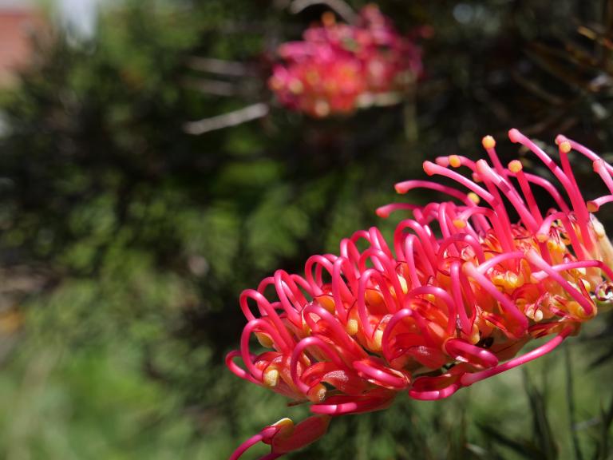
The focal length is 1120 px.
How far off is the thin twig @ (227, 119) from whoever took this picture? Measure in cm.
It's about 40.2 centimeters away.
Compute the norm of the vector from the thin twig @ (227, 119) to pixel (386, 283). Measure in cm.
Around 21.8 centimeters.
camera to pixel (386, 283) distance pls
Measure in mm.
200 millimeters or so.
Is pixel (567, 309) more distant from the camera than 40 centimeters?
no
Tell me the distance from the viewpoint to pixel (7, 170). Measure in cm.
46.2 centimeters.
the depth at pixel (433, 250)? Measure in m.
0.200 meters, roughly.
